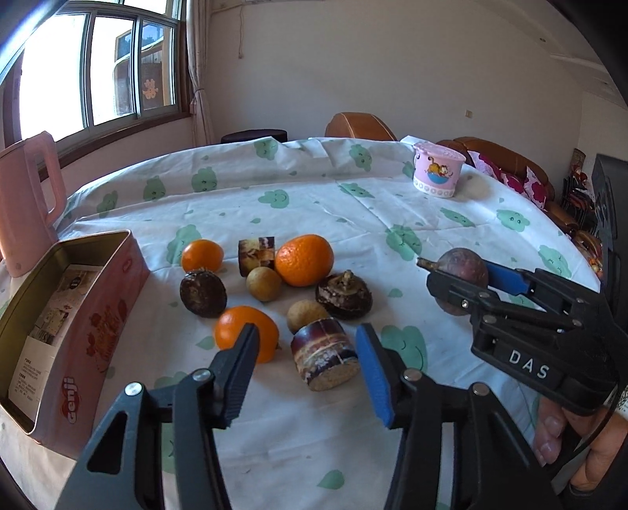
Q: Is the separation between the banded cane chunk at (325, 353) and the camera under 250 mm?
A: yes
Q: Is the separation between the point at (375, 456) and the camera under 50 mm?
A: no
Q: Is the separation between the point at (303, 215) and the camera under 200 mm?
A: no
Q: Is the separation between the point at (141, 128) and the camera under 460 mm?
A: no
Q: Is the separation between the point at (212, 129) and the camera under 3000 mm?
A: yes
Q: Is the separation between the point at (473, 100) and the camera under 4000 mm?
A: yes
